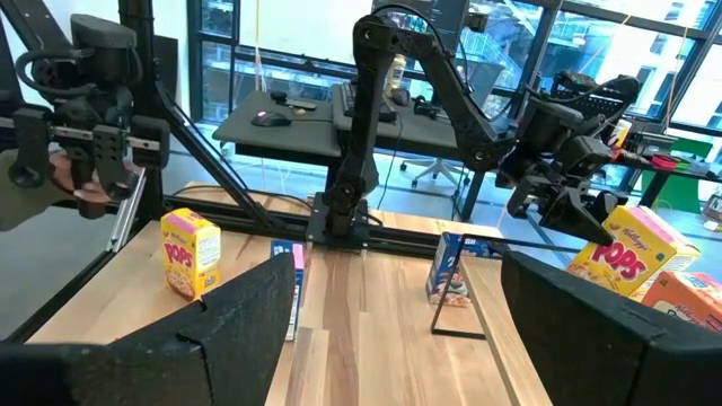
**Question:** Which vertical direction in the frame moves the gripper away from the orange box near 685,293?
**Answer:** up

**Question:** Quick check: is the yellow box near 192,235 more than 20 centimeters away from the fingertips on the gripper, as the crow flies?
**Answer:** yes

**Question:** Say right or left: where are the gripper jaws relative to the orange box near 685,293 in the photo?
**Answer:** left

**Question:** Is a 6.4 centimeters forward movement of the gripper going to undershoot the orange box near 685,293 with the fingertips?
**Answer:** yes

